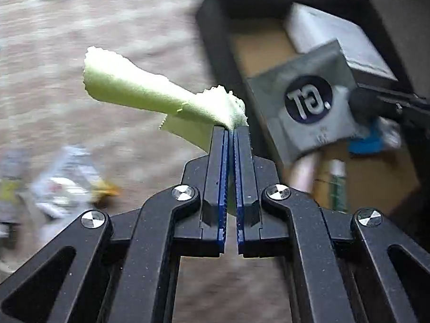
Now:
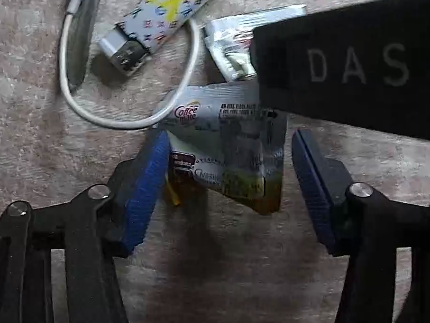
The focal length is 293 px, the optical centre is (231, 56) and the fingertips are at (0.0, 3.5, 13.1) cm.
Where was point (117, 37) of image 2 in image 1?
[0, 226]
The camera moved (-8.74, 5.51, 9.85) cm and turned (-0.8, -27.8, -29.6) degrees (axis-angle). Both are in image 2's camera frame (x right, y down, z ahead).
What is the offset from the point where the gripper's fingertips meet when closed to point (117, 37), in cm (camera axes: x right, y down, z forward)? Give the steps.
Match in image 1: (0, 226)
Lens distortion: too large to triangulate
Depth ≈ 13.9 cm
Right of the camera ≈ -5.7 cm
Down from the camera ≈ -0.9 cm
Offset = (right, down, depth) − fingertips = (-5.7, -0.9, 13.9) − (0.0, 3.5, 13.1) = (-5.7, -4.4, 0.8) cm
If I closed now, would that point be between the fingertips? no
